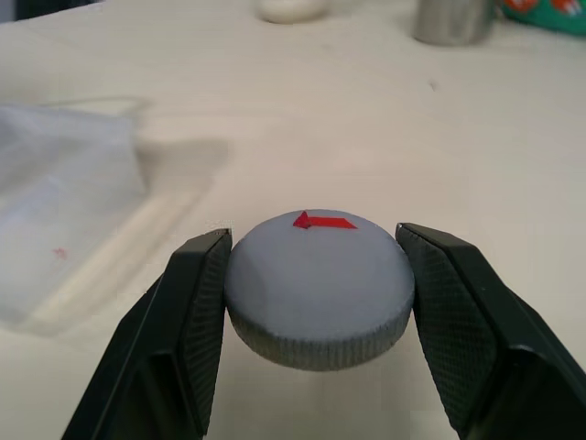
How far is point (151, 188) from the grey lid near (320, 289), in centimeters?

17.0 cm

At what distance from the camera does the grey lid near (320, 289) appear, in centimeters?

8.1 cm

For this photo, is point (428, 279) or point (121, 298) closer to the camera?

point (428, 279)

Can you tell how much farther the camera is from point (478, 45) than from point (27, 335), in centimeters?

20.6 cm

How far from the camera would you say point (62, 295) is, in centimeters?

16.5 cm

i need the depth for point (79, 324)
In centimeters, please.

15.2 cm

